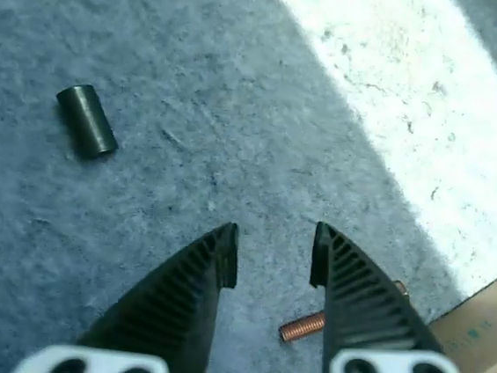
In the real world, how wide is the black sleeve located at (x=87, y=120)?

2.0cm

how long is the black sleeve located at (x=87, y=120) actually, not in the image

3.5cm

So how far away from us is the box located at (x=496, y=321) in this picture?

21.6cm

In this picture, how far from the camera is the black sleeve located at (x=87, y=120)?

19.2cm

